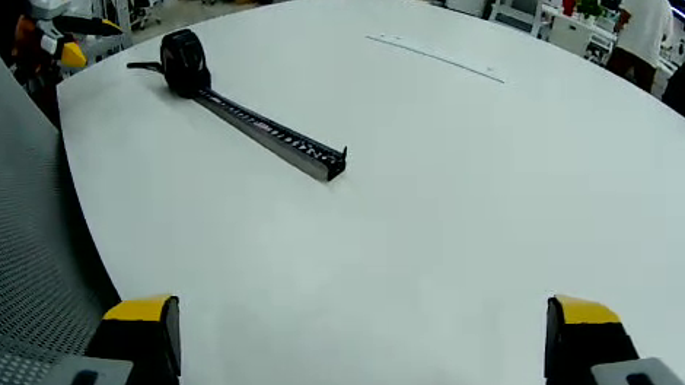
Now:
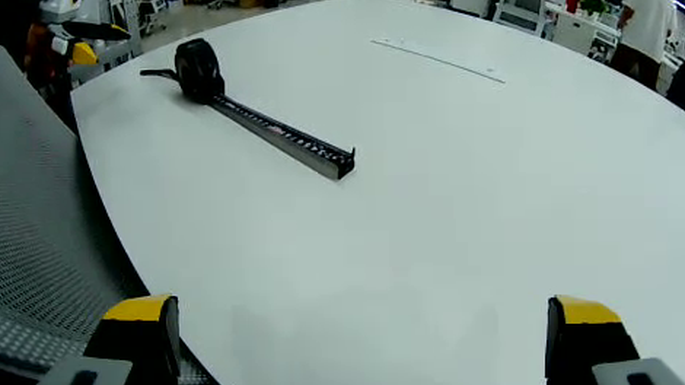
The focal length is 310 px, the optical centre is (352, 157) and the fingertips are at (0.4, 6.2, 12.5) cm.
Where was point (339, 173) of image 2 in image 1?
[329, 175]
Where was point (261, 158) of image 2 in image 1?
[248, 157]
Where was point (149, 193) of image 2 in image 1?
[127, 193]
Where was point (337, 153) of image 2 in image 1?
[327, 153]
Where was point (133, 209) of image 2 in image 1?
[111, 209]
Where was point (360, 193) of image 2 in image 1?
[352, 194]
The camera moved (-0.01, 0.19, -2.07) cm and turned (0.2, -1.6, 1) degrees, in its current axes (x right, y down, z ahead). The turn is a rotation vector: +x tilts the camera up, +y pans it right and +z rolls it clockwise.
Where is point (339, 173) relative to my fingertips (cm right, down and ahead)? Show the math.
Same point in image 1: (329, 175)
Lens distortion: small
Without the rotation = (329, 175) rotated by (-0.2, 1.6, -1) degrees = (338, 176)
Shift in y = 176 - 173 = 3 px, too small to triangulate
Depth ≈ 29.3 cm
Right of the camera = (x - centre x) × depth / focal length = (339 - 352) × 29.3 / 310 = -1.2 cm
Down from the camera = (y - centre y) × depth / focal length = (173 - 157) × 29.3 / 310 = 1.5 cm
Offset = (right, down, depth) - fingertips = (-1.2, 1.5, 29.3) - (0.4, 6.2, 12.5) = (-1.6, -4.7, 16.8) cm
Between the fingers? no
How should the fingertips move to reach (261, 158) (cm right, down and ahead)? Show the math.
Same point in image 1: (248, 157)
Lens distortion: small
Without the rotation = (248, 157) rotated by (-0.2, 1.6, -1) degrees = (258, 160)
Shift in x = 258 - 261 = -3 px, too small to triangulate
Depth ≈ 31.8 cm
Right of the camera ≈ -9.6 cm
Down from the camera ≈ 0.1 cm
Offset = (right, down, depth) - fingertips = (-9.6, 0.1, 31.8) - (0.4, 6.2, 12.5) = (-10.0, -6.1, 19.3) cm
Between the fingers? no
